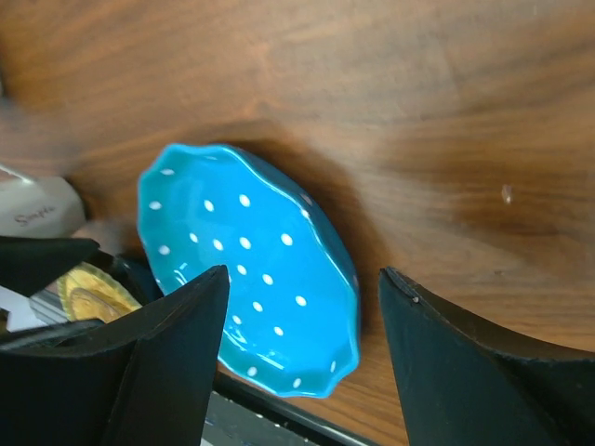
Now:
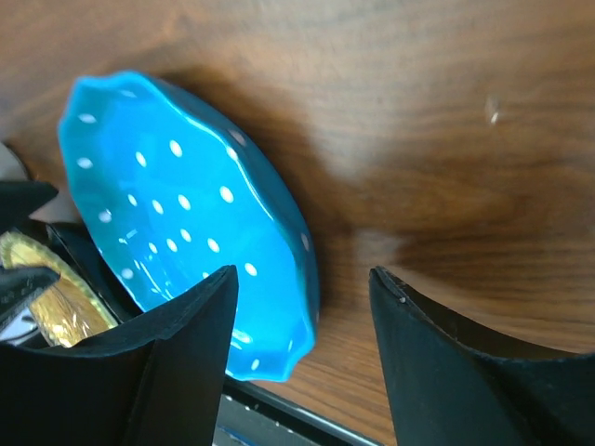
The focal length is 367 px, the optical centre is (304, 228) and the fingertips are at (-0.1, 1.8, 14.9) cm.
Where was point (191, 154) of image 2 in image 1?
[259, 206]
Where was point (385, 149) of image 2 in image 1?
[424, 214]
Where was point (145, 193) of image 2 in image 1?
[207, 233]
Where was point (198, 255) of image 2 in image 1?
[251, 287]
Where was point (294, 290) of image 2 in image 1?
[341, 317]
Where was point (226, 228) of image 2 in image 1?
[282, 265]
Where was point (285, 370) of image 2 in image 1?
[327, 387]
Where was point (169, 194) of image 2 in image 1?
[231, 235]
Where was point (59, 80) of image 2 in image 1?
[137, 135]
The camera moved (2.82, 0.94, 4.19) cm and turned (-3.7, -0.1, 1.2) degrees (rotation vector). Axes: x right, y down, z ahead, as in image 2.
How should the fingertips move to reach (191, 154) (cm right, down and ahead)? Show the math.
Same point in image 1: (259, 206)
Lens distortion: small
With the camera's turn undone = (259, 206) rotated by (3.7, 0.1, -1.2) degrees = (259, 183)
Parallax in x = 259 - 191 = 68 px
Pixels from centre = 259 - 304 = -45 px
Depth = (focal length * move right - pixels from centre * move ahead) / parallax = (367 * 2.82 - (-45) * 4.19) / 68 = (1034.94 - (-188.55)) / 68 = 1223.49 / 68 = 18.0 cm
Right of the camera = (x - centre x) * depth / focal length = (191 - 304) * 18.0 / 367 = -5.5 cm
Down from the camera = (y - centre y) * depth / focal length = (154 - 228) * 18.0 / 367 = -3.6 cm
From the fingertips = (right, down, depth) - fingertips = (-5.5, -3.6, 18.0) - (-0.1, 1.8, 14.9) = (-5.4, -5.4, 3.1) cm
Between the fingers? no
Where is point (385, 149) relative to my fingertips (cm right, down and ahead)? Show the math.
Same point in image 1: (424, 214)
Lens distortion: small
With the camera's turn undone = (424, 214) rotated by (3.7, 0.1, -1.2) degrees = (425, 188)
Parallax in x = 425 - 385 = 40 px
Pixels from centre = 425 - 304 = 121 px
Depth = (focal length * move right - pixels from centre * move ahead) / parallax = (367 * 2.82 - 121 * 4.19) / 40 = (1034.94 - 506.99) / 40 = 527.95 / 40 = 13.2 cm
Right of the camera = (x - centre x) * depth / focal length = (385 - 304) * 13.2 / 367 = 2.9 cm
Down from the camera = (y - centre y) * depth / focal length = (149 - 228) * 13.2 / 367 = -2.8 cm
From the fingertips = (right, down, depth) - fingertips = (2.9, -2.8, 13.2) - (-0.1, 1.8, 14.9) = (3.0, -4.6, -1.7) cm
Between the fingers? no
